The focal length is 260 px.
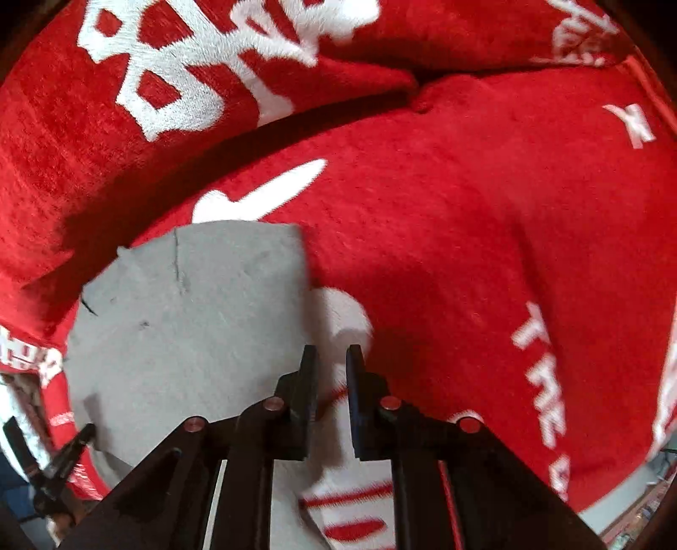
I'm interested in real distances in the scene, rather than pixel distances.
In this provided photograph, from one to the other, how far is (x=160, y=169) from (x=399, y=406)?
23.1 centimetres

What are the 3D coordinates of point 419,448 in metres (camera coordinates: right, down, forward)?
(0.024, 0.045, 0.061)

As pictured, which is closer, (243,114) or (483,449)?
(483,449)

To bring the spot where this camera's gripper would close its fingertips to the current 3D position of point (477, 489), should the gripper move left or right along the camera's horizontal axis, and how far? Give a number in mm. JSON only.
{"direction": "right", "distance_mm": 37}

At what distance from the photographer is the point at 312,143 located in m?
0.195

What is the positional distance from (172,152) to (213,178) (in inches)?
2.06

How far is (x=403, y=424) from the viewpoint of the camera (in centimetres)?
7.2

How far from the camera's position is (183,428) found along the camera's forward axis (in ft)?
0.216

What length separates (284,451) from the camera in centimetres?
6.8

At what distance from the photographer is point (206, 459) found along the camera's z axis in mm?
61

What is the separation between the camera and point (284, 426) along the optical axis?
0.076 metres

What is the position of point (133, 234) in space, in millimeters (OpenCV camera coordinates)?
(-213, -57, 212)

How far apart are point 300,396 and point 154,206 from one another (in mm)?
227

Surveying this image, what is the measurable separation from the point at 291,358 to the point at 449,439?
106 millimetres

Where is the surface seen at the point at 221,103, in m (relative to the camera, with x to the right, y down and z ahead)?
(-0.080, -0.130, 0.137)

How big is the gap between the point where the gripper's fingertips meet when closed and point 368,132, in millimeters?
181

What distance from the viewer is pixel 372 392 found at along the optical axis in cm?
9.3

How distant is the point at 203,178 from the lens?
0.659 feet

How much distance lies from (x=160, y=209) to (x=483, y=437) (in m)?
0.287

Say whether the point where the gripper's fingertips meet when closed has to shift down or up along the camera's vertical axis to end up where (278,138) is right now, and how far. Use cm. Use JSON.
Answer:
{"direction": "up", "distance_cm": 16.6}

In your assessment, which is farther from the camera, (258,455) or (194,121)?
(194,121)

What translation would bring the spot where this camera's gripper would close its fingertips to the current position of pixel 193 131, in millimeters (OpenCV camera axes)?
(-105, -152, 18)

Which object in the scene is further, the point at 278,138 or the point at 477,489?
the point at 278,138

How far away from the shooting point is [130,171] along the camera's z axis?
5.70 inches

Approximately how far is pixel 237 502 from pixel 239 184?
0.719 feet

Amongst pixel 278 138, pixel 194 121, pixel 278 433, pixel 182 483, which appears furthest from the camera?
pixel 278 138

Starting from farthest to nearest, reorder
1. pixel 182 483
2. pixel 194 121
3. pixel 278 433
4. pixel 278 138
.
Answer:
pixel 278 138 → pixel 194 121 → pixel 278 433 → pixel 182 483
